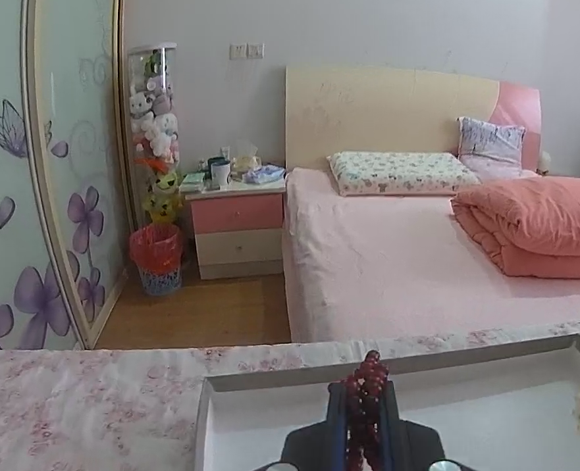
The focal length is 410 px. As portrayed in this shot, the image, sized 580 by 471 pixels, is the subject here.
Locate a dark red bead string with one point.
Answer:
(364, 440)

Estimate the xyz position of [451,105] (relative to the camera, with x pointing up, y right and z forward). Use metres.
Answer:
(0.743, 0.850, 2.027)

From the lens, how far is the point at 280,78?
2.023m

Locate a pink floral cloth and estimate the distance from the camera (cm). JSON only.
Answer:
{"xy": [35, 460], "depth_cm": 23.3}

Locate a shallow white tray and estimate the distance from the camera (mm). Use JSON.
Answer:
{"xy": [232, 433], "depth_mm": 262}

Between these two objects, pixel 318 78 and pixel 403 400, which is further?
pixel 318 78

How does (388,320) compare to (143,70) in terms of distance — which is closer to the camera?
(388,320)

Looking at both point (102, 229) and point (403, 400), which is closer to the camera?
point (403, 400)

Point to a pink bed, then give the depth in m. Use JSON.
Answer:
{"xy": [430, 262], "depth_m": 1.168}

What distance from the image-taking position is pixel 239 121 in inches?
82.52

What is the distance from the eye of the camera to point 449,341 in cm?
35.1

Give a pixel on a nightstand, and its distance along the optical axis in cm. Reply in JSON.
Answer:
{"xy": [236, 229], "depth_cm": 193.1}

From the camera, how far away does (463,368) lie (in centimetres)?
28.8

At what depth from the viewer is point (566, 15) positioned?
1.858 metres

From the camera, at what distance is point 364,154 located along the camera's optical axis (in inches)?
79.47

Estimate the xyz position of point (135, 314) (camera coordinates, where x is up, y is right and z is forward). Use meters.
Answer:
(-0.336, -0.724, 1.760)

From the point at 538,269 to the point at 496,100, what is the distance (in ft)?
4.522

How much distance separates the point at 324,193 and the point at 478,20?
139.7cm

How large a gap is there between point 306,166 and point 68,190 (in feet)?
3.897

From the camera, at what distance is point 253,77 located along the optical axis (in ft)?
6.612

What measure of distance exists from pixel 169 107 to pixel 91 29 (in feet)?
1.926

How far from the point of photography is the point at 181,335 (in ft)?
5.251
